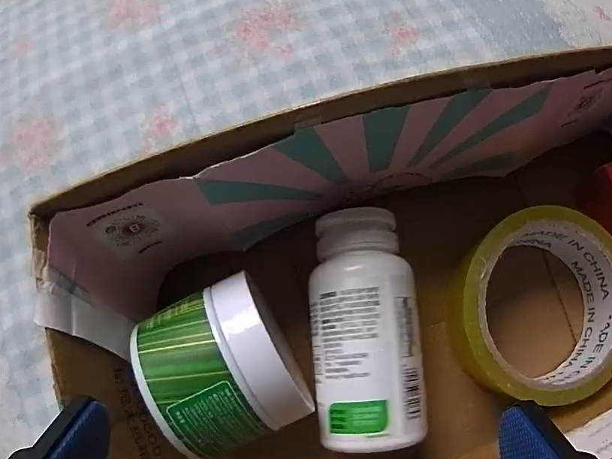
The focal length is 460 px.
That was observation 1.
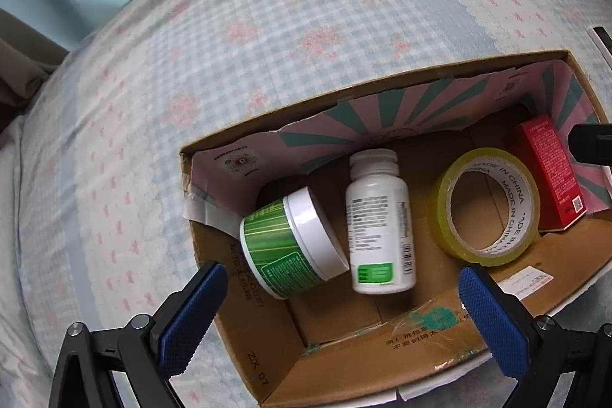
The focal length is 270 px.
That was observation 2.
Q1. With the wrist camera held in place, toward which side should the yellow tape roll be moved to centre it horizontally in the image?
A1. left

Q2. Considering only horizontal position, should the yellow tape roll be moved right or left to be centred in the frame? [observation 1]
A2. left

